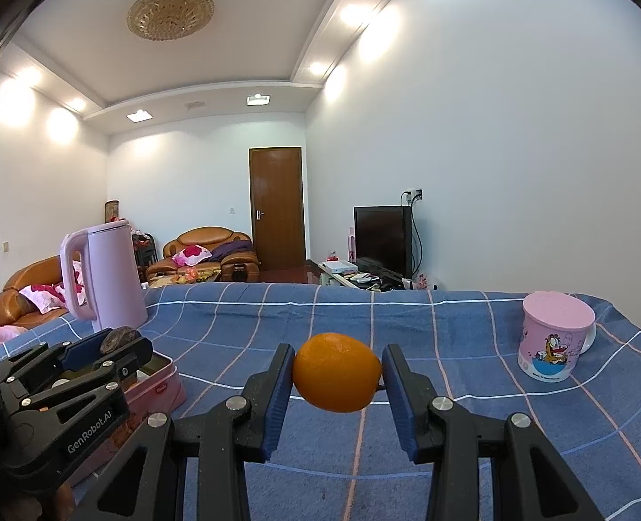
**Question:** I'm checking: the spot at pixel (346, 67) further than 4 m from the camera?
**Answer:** No.

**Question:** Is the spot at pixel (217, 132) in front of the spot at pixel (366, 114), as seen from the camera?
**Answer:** No.

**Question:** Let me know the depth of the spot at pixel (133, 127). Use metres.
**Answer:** 3.46 m.

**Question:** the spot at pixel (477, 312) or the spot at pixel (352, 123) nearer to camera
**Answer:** The spot at pixel (477, 312).

